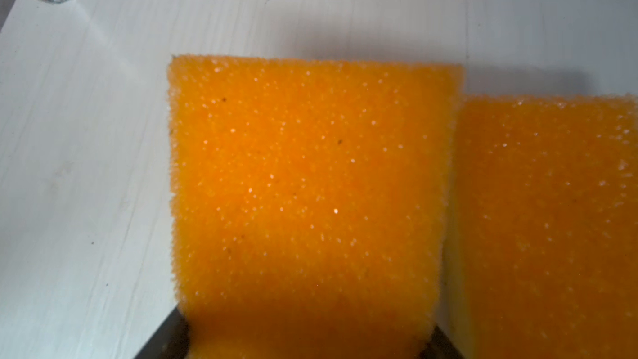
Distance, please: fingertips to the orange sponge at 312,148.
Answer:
5.8 centimetres.
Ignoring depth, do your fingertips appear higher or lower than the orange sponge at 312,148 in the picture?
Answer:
Lower.
